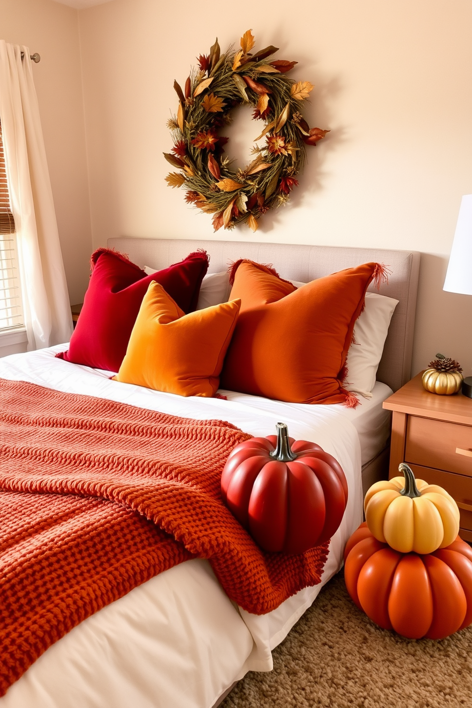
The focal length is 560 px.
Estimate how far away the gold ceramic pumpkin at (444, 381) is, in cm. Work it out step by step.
Endpoints: (421, 380), (461, 384)
Physical size ≈ 14.8 cm
Size in pixels = √((461 − 421)² + (384 − 380)²) = 40 px
Distance = focal length × physical size ÷ size in pixels = 560 × 14.8 ÷ 40 = 207.2 cm
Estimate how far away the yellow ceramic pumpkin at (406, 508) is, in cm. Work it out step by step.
Endpoints: (364, 510), (459, 510)
Physical size ≈ 26.2 cm
Size in pixels = 459 − 364 = 95 px
Distance = focal length × physical size ÷ size in pixels = 560 × 26.2 ÷ 95 = 154.4 cm
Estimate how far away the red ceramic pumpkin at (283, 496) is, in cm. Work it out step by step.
Endpoints: (246, 440), (328, 540)
Physical size ≈ 30.5 cm
Size in pixels = √((328 − 246)² + (540 − 440)²) = 129 px
Distance = focal length × physical size ÷ size in pixels = 560 × 30.5 ÷ 129 = 132.4 cm
